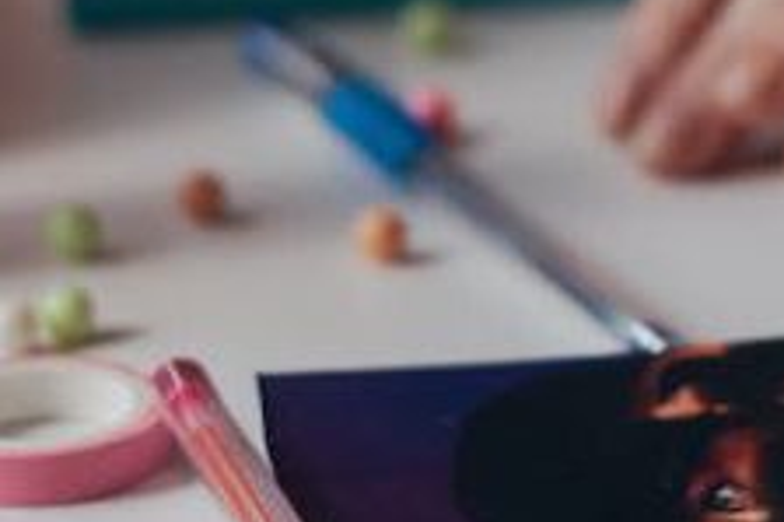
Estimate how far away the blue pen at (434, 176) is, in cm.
80.0
